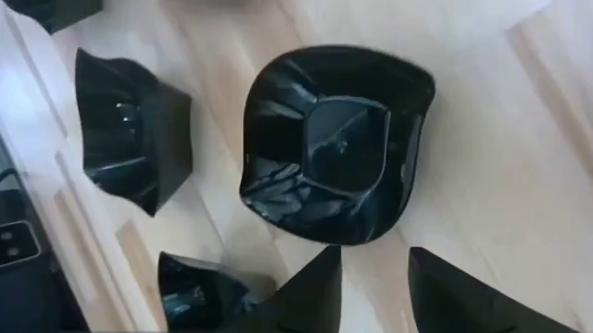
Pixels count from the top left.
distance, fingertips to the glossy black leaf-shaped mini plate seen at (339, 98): 2.7 inches
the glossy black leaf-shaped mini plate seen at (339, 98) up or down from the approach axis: up
